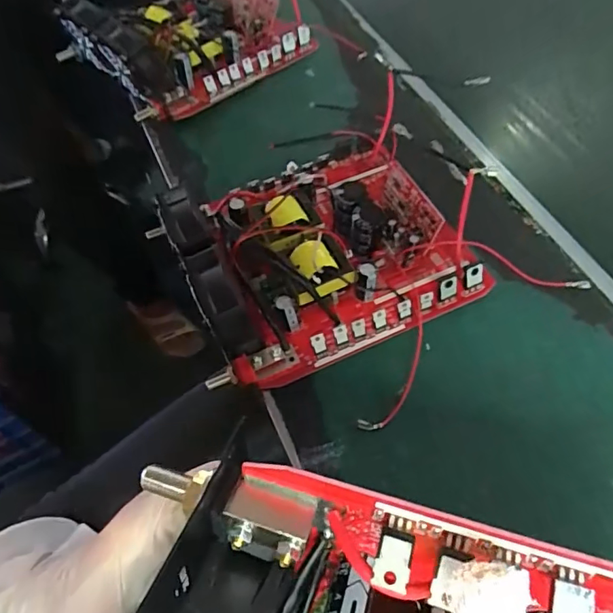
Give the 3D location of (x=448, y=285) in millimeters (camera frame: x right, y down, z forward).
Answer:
(103, -15, 366)

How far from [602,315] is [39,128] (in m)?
1.020

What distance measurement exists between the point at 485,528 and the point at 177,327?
1073 millimetres

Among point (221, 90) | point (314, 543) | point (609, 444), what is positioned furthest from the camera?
point (221, 90)

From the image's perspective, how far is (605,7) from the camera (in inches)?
40.38

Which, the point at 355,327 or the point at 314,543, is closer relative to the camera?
the point at 314,543

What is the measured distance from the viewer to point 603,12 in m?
1.020

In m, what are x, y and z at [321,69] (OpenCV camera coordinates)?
(0.016, -0.237, 0.513)

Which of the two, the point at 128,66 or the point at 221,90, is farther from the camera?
the point at 221,90

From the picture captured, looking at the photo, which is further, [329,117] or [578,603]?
[329,117]

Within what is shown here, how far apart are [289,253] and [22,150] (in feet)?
3.074

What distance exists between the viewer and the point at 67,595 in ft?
0.625

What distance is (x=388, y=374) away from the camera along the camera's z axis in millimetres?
384

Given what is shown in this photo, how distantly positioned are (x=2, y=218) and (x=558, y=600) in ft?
4.416

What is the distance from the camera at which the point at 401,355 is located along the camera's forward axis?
384mm

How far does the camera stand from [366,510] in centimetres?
14.9

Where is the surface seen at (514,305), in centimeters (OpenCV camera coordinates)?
(15.7, 0.0, 37.9)

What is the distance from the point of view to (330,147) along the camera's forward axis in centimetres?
45.0

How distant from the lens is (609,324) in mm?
363

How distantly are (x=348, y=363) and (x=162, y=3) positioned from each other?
0.414 metres

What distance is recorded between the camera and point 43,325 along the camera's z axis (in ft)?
3.956

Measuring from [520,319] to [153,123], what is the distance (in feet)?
1.216

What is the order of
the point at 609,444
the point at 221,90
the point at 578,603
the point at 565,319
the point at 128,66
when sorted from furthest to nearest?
the point at 221,90 > the point at 128,66 > the point at 565,319 > the point at 609,444 > the point at 578,603
